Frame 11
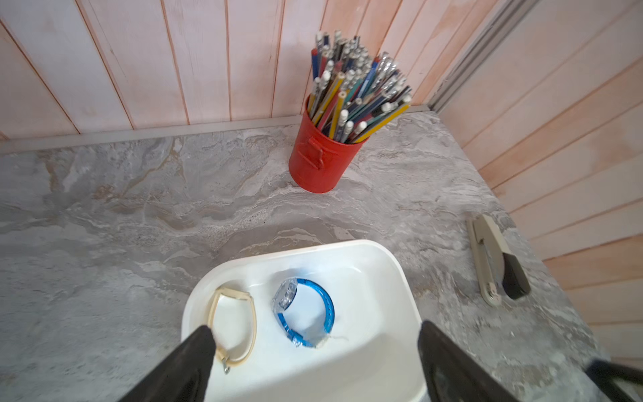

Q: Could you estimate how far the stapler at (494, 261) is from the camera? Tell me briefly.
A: Maybe 379mm.
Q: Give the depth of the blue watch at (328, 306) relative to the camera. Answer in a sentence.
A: I'd say 279mm.
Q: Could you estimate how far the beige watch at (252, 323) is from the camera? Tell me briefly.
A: 256mm, roughly.
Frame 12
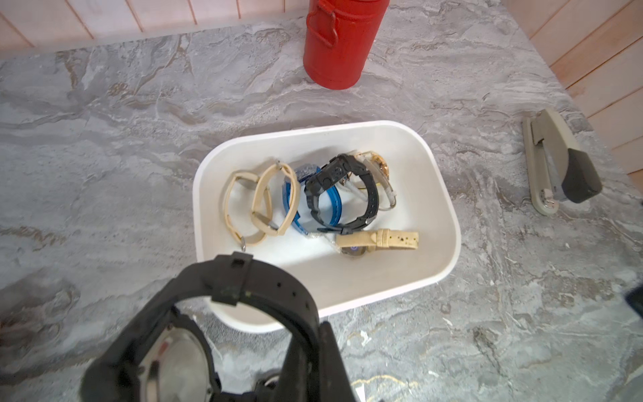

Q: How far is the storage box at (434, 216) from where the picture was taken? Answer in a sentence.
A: The depth is 239mm.
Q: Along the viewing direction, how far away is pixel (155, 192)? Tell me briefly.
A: Approximately 252mm.
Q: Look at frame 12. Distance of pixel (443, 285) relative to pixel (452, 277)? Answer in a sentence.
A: They're about 16mm apart.
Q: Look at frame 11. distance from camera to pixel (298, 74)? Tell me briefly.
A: 389mm from the camera.
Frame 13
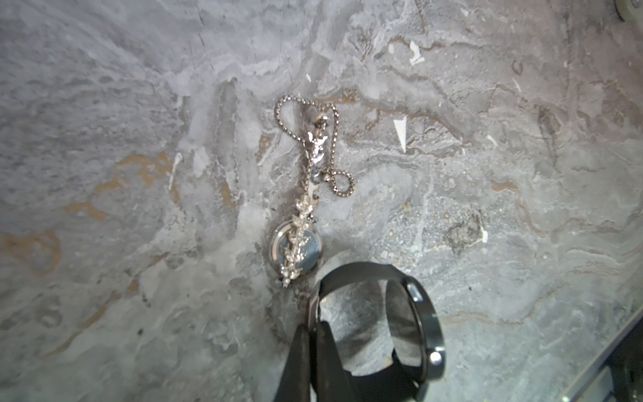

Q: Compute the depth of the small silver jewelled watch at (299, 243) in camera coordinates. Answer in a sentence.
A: It's about 102mm away.
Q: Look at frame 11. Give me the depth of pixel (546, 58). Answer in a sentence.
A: It's 440mm away.
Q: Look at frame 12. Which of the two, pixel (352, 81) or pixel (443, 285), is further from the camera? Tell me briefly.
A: Farther: pixel (352, 81)
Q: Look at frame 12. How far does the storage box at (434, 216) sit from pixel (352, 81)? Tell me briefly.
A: About 209mm apart.
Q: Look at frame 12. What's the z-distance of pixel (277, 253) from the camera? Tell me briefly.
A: About 250mm.
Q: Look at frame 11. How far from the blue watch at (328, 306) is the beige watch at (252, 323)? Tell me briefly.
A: Roughly 90mm.
